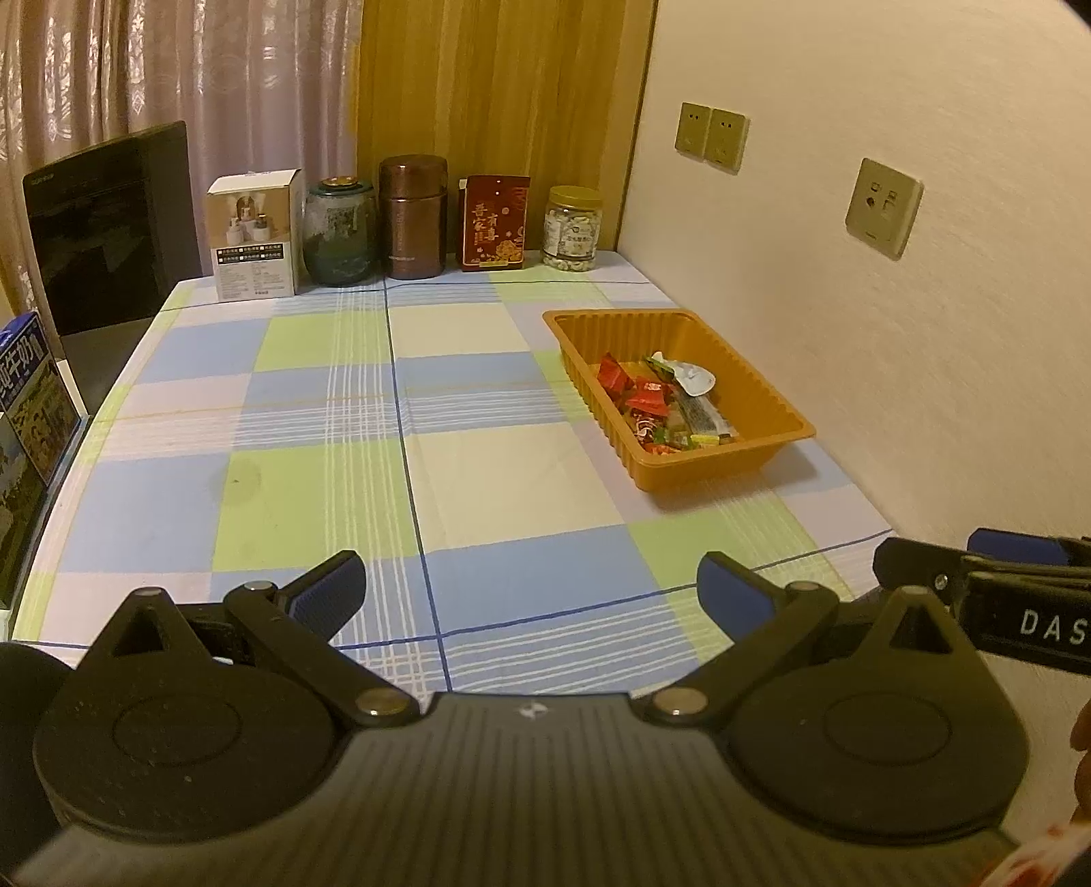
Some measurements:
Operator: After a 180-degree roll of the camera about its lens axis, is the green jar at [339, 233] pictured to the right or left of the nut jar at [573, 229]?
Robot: right
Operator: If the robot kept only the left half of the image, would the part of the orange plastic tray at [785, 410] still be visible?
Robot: no
